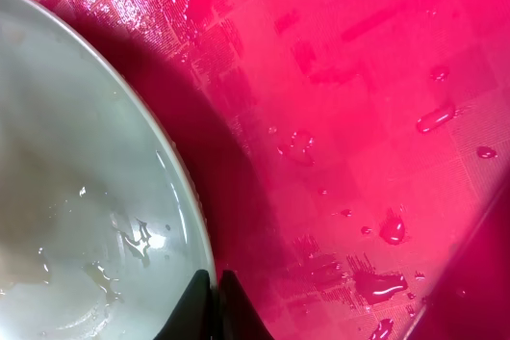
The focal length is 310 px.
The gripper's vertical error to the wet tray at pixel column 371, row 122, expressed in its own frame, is 1.9 inches up.
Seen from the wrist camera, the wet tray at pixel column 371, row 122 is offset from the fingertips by 1.6 inches to the right.
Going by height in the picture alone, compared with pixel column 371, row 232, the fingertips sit lower.
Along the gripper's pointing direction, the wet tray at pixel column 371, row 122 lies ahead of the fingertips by 0.3 inches.
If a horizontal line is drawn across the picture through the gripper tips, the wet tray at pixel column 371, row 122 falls above it.
